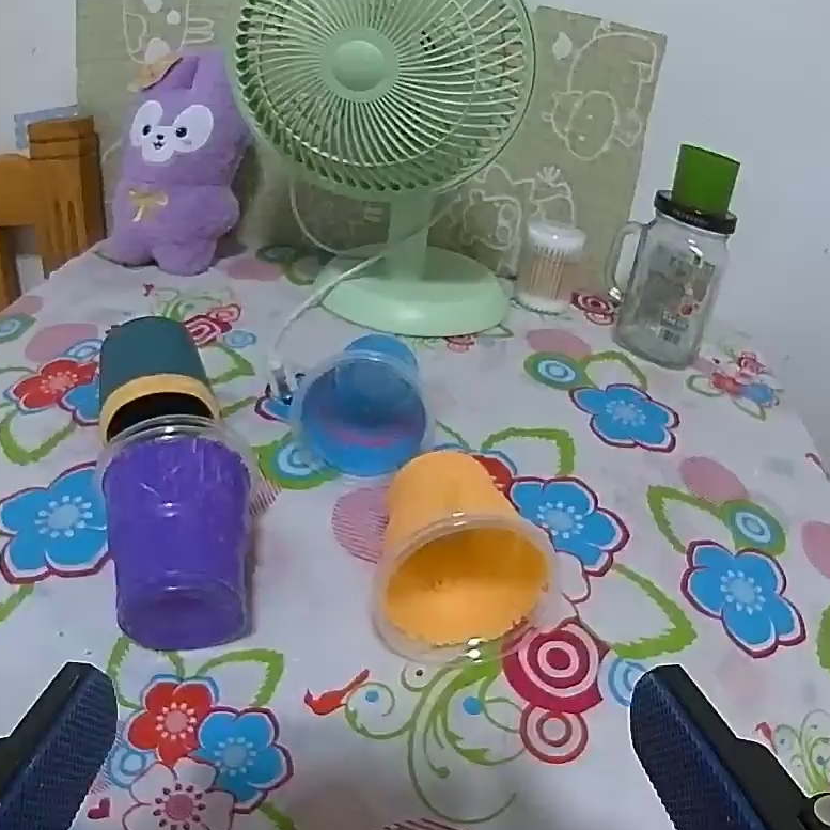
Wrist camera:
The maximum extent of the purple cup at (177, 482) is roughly ten centimetres.
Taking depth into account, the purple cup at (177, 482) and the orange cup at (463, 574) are thirteen centimetres apart.
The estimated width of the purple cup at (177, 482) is six centimetres.
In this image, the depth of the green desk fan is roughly thirty-five centimetres.
